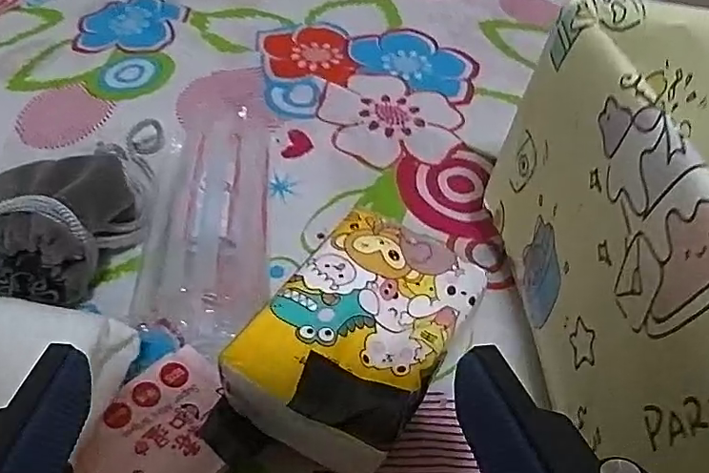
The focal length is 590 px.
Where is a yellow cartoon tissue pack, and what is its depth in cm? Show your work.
Position in the image: (336, 361)
Edge pixels: (277, 293), (429, 382)
Size in pixels = √((429 − 277)² + (382 − 293)²) = 176 px
Actual size ≈ 4.9 cm
Distance from the camera = focal length × actual size ÷ size in pixels = 590 × 4.9 ÷ 176 = 16.4 cm
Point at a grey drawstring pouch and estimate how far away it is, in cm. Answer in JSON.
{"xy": [50, 219], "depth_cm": 18.0}
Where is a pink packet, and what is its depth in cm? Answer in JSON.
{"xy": [141, 464], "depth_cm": 14.5}
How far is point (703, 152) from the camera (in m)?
0.170
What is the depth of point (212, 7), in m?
0.362
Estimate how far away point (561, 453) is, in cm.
7.1
